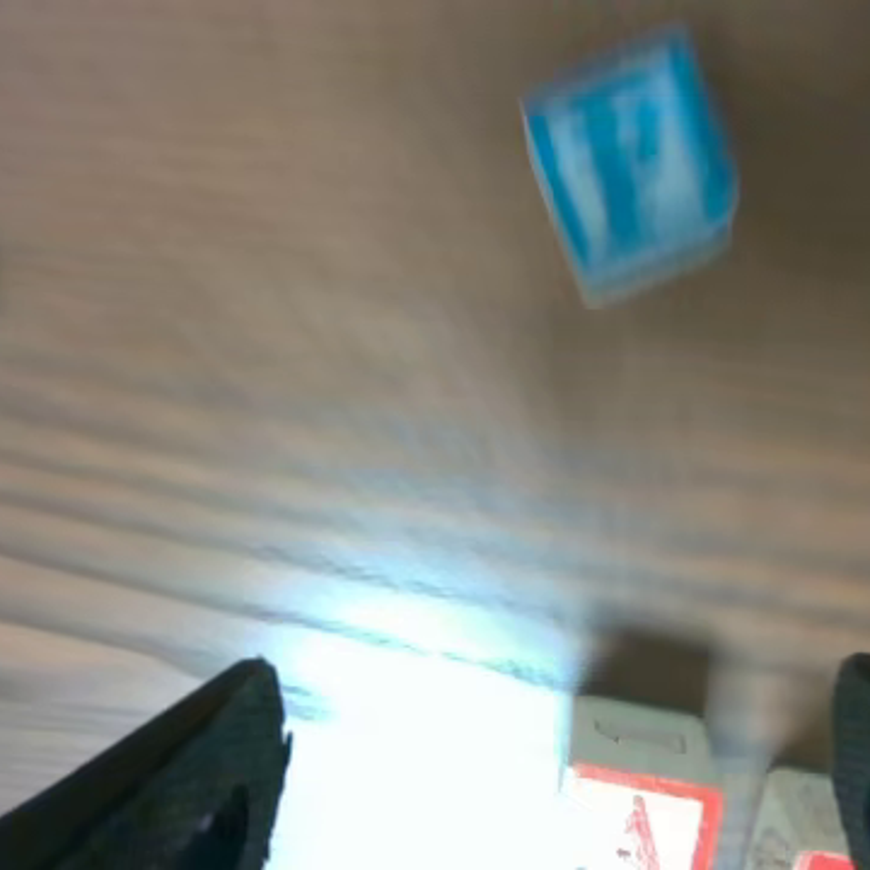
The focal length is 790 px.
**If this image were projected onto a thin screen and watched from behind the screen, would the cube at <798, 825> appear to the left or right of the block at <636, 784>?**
left

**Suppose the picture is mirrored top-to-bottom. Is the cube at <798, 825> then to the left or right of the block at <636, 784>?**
right

